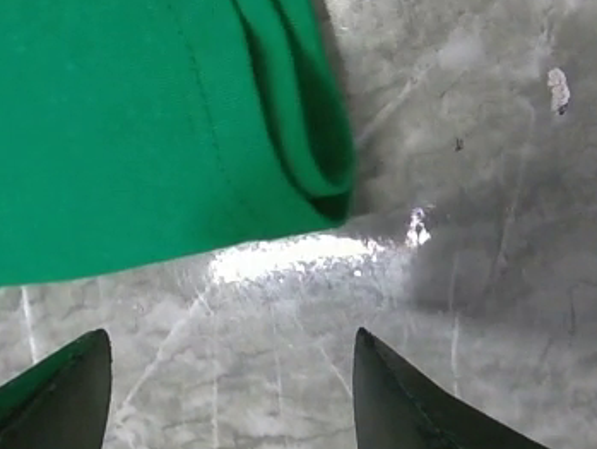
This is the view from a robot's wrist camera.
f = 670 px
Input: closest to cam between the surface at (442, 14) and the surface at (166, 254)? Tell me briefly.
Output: The surface at (442, 14), I think.
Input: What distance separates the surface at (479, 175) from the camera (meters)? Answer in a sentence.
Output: It's roughly 0.143 m from the lens.
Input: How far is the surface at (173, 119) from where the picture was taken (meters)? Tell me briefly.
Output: Somewhere near 0.164 m.
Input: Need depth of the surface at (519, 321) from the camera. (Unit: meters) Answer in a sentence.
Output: I'd estimate 0.151 m.
